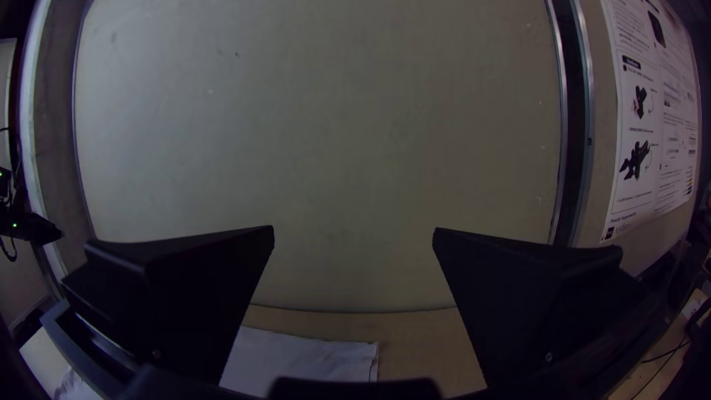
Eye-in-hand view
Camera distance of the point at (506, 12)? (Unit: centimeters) ~36.3 centimeters
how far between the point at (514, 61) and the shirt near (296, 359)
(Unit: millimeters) ~689 millimeters
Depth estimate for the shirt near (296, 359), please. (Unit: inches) ~14.2 inches
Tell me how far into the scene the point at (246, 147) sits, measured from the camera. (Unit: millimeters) ~463 millimeters
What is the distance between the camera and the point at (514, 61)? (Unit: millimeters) ~383 millimeters
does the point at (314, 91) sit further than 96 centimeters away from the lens no
